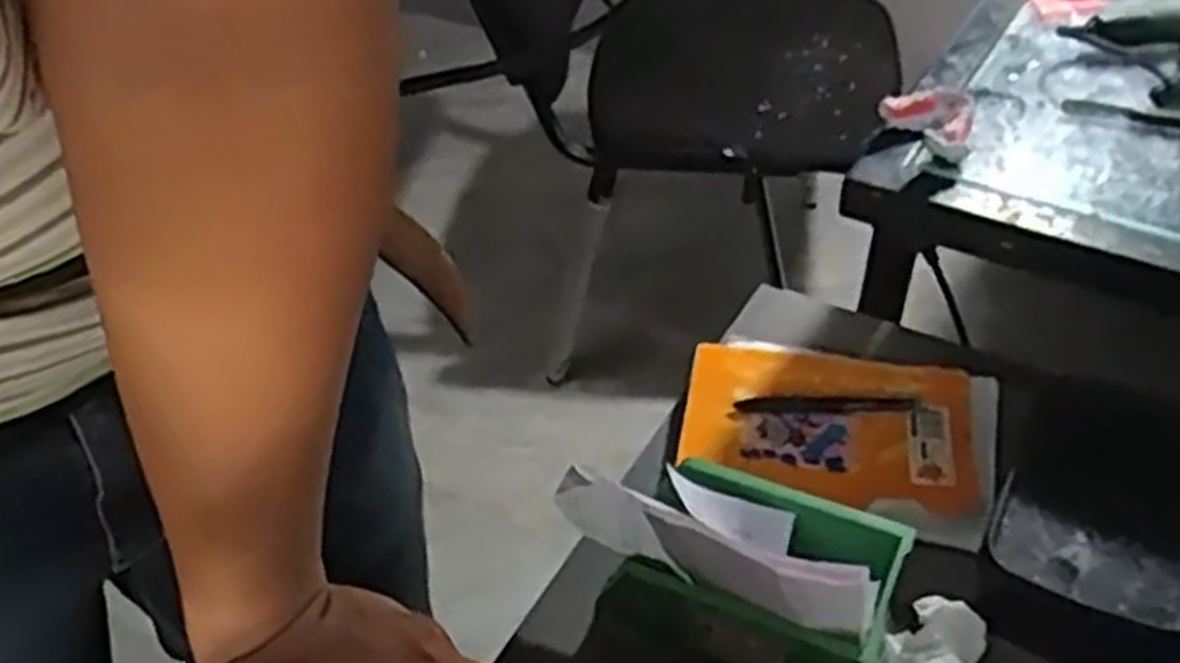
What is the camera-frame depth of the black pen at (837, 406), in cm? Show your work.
Edge pixels: (732, 405), (918, 405)
Physical span across the line of sight ≈ 14.0 cm
Span in the image = 918 - 732 = 186 px
Focal length ≈ 1050 px
Depth = focal length · physical span / span in the image = 1050 · 14.0 / 186 = 79.0 cm
